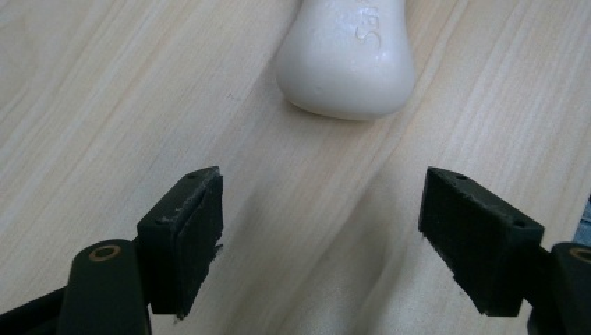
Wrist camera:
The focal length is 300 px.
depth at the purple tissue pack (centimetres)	Purple tissue pack not visible
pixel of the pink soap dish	Not visible
